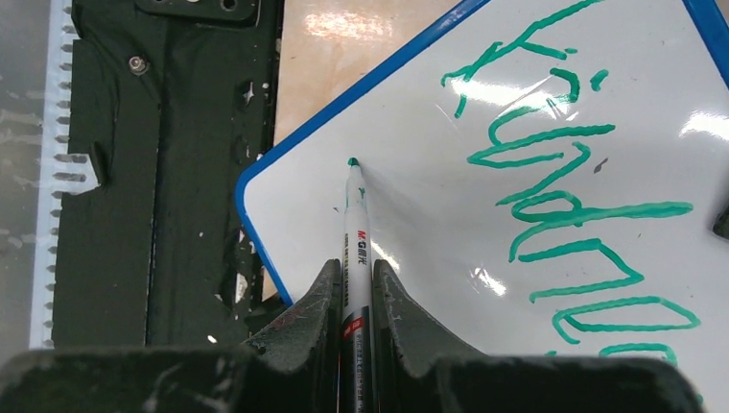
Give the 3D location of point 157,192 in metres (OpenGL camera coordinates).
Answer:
(-0.123, 0.008, -0.249)

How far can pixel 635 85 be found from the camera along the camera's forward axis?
125mm

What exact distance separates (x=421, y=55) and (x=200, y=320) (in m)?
0.200

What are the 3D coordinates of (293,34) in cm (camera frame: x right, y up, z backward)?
(-4.4, 10.6, -25.7)

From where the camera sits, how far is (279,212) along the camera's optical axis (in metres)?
0.215

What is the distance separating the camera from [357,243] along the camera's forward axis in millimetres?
138

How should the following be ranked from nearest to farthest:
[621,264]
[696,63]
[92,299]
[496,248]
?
[696,63], [621,264], [496,248], [92,299]

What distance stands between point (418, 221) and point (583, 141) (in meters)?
0.069

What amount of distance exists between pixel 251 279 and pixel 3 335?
0.146 metres

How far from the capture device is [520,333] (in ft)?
0.537

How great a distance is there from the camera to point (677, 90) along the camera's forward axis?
0.120 metres

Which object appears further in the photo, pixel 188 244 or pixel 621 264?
pixel 188 244

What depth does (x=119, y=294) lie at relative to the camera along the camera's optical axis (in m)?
0.246

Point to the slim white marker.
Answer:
(355, 209)

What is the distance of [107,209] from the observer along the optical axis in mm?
245

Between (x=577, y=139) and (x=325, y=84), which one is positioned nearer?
(x=577, y=139)

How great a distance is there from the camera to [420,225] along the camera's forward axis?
6.90 inches
